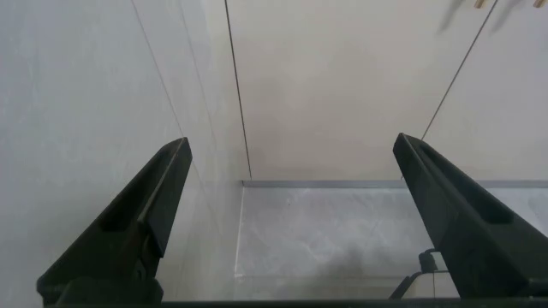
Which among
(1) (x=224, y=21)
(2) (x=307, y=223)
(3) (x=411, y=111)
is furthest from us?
(2) (x=307, y=223)

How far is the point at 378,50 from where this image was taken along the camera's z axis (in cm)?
43.8

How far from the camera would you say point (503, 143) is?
63.2 centimetres

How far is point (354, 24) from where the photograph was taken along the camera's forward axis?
0.40m

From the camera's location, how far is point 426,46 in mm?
434

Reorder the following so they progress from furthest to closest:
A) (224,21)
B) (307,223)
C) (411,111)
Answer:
(307,223), (411,111), (224,21)

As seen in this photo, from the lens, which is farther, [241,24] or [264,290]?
[264,290]

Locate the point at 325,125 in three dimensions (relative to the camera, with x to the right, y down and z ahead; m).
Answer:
(0.108, -0.065, 0.569)

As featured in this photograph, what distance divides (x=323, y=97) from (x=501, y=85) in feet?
1.07

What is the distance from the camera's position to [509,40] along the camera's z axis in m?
0.43

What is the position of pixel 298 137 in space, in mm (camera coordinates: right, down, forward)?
(54, -42, 593)

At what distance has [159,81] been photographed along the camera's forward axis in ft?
0.77

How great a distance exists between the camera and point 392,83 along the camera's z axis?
1.609 ft

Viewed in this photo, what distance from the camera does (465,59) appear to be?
1.498ft

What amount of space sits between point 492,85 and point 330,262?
20.32 inches

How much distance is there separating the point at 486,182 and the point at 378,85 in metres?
0.58

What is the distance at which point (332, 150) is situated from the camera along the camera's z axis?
63.2cm

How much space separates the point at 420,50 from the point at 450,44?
1.78 inches

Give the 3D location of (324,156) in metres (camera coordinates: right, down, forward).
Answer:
(0.121, -0.001, 0.651)

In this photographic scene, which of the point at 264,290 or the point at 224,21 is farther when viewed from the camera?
the point at 264,290

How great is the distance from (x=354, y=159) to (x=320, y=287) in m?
0.32

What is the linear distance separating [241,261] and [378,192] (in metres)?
0.45
